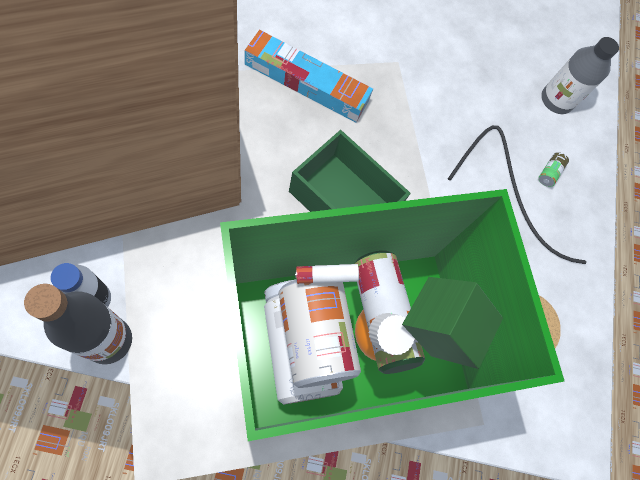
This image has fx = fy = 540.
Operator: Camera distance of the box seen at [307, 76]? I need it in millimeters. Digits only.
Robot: 802
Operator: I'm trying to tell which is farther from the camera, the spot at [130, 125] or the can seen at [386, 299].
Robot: can seen at [386, 299]
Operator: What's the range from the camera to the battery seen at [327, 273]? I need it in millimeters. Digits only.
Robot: 562
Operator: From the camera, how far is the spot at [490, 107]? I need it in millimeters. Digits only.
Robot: 871
